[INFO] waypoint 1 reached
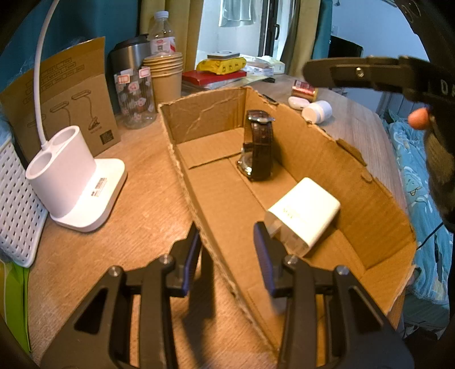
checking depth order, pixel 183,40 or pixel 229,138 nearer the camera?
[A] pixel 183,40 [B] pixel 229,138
B
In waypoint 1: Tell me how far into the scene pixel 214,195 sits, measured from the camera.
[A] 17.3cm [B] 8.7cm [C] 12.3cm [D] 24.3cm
A
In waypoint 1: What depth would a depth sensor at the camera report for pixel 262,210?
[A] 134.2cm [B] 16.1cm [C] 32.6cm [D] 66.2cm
B
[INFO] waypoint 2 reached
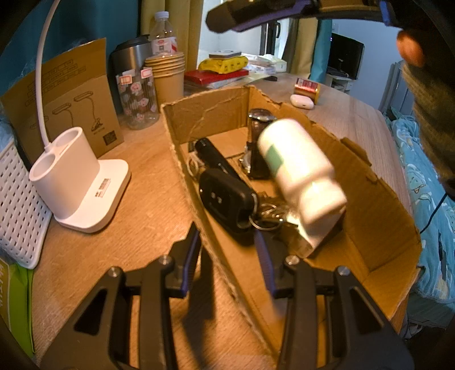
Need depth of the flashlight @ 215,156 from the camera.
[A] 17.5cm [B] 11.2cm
A
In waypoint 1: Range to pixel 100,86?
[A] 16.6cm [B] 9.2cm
A
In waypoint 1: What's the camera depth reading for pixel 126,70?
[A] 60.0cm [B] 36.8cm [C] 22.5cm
C
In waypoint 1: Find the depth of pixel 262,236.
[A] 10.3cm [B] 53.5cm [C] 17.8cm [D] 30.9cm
A
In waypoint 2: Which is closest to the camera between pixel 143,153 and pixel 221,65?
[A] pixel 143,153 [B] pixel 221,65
A
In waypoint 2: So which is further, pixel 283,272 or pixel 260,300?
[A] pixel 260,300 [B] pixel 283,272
A
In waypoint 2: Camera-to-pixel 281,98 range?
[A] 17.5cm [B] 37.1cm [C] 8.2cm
B
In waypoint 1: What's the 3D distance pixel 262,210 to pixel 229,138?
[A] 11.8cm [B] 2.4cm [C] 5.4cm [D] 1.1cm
A
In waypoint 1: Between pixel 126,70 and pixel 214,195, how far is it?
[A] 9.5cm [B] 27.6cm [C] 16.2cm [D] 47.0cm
B
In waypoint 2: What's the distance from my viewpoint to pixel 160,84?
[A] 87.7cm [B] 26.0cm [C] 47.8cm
B
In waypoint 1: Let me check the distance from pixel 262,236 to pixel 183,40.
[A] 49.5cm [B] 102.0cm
A
